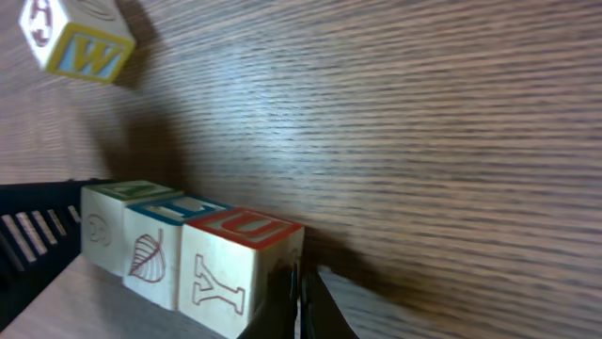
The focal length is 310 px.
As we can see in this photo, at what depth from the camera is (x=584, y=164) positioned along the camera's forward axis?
7.1 cm

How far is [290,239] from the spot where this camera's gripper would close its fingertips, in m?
0.013

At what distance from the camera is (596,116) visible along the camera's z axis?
0.228 feet

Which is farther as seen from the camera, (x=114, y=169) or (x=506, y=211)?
(x=114, y=169)

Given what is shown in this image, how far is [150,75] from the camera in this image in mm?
142

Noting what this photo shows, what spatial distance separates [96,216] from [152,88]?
0.203 ft

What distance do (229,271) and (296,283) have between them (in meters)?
0.020

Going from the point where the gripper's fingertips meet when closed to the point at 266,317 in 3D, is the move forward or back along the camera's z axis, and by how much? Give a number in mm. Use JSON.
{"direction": "back", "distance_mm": 33}

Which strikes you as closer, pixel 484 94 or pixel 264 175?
pixel 484 94

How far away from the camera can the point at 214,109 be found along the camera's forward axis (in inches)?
4.92

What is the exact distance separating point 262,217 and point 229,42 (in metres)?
0.069

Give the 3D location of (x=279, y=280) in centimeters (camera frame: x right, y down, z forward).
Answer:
(-0.5, 3.0, 8.1)

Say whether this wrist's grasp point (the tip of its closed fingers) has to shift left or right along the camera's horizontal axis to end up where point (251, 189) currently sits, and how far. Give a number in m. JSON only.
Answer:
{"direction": "left", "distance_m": 0.018}

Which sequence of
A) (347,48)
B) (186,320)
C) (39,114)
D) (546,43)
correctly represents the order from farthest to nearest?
(39,114), (186,320), (347,48), (546,43)

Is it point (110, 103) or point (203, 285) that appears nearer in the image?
point (203, 285)

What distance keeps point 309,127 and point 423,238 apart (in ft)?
0.165

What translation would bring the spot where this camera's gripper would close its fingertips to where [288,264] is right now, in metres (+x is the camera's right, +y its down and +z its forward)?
(-0.003, -0.003, 0.006)

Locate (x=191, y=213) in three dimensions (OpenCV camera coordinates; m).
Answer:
(-0.038, 0.016, 0.110)

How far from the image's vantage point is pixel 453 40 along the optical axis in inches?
3.23

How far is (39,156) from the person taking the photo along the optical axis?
204mm

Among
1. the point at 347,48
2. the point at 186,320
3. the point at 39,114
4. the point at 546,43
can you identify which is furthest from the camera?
the point at 39,114

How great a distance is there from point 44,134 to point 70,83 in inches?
1.85

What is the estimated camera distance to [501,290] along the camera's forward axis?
8.1cm

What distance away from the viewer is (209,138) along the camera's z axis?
12.8 cm

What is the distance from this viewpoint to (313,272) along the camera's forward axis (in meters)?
0.086

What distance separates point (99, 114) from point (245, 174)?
4.09 inches

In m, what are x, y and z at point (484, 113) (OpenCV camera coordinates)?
(0.049, -0.015, 0.080)
